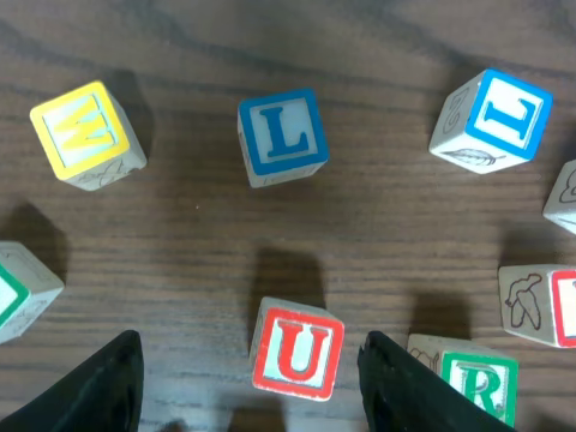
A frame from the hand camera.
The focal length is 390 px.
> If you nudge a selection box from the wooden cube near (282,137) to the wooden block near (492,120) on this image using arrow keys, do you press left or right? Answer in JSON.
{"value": "right"}
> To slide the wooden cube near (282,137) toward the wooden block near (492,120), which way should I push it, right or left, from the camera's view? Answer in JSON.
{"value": "right"}
